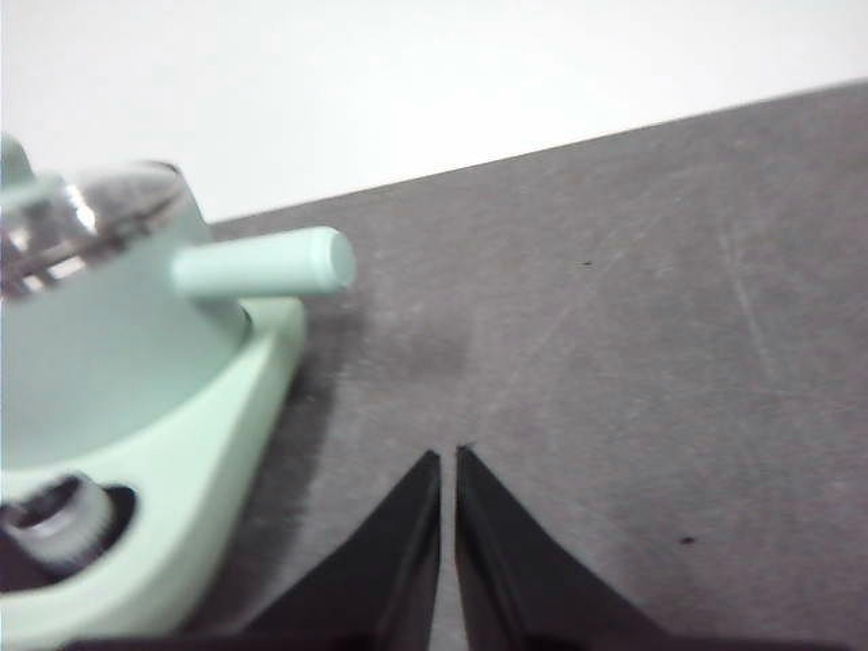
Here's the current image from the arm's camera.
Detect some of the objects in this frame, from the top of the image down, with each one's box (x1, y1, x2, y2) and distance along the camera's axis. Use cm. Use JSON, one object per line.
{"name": "mint green toy stove", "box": [0, 136, 355, 650], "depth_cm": 29.2}
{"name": "mint green toy pot", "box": [0, 136, 355, 468], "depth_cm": 27.6}

